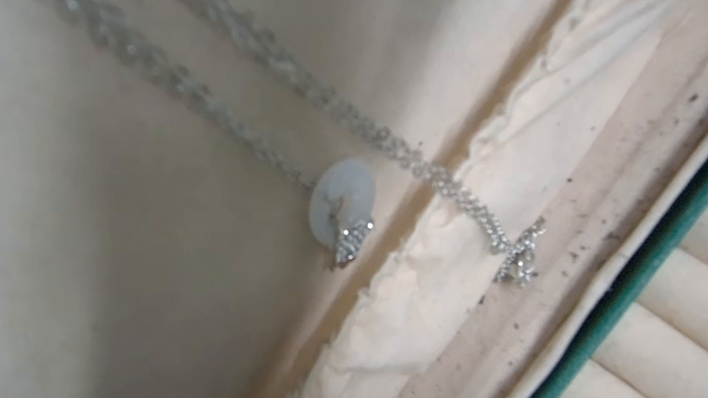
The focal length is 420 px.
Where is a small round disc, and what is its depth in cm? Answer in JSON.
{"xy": [346, 182], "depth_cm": 8.3}
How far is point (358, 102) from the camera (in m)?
0.076
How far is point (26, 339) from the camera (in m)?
0.062
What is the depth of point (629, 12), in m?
0.094
